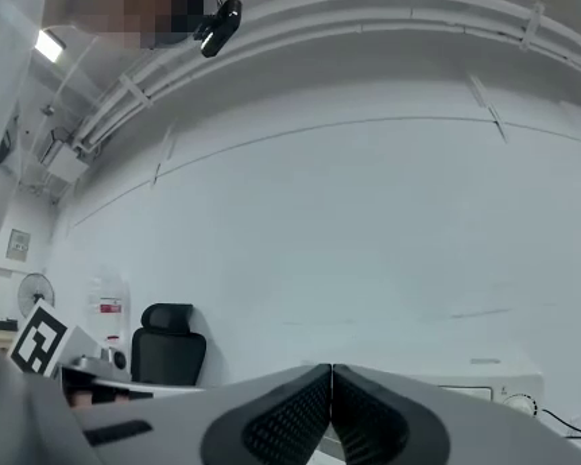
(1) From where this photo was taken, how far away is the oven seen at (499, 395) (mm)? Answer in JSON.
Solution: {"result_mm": 117}
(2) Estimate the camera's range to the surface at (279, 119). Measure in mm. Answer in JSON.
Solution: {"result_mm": 1340}
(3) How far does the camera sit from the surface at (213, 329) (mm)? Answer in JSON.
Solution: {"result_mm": 975}
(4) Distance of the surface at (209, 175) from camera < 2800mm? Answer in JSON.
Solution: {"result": true}
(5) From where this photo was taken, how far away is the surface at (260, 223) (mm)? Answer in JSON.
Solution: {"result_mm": 1077}
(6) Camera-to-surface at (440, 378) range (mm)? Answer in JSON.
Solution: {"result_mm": 185}
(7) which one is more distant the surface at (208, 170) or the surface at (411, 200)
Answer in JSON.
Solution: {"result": "surface at (208, 170)"}
